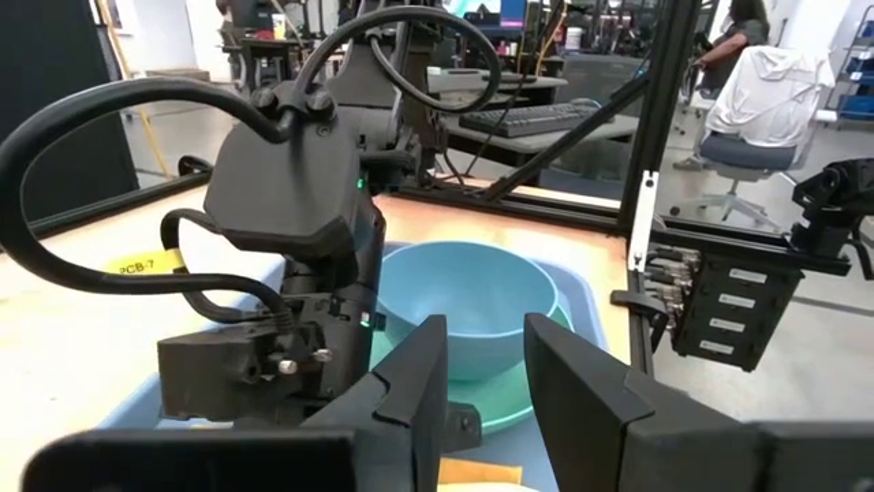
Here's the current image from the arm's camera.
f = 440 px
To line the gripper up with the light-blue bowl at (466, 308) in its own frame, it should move 1.1 cm to the right and 12.5 cm down.
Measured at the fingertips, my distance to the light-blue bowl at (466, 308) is 28.2 cm.
